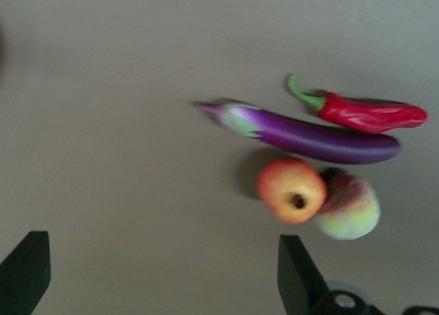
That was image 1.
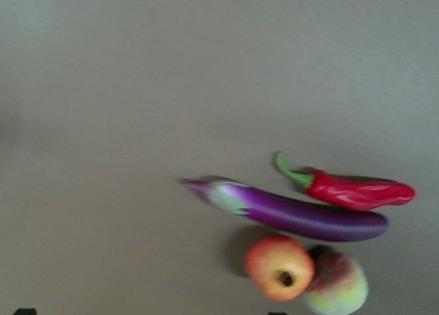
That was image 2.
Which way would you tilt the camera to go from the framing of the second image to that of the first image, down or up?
down
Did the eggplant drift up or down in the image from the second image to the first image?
up
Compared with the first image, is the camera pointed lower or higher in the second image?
higher
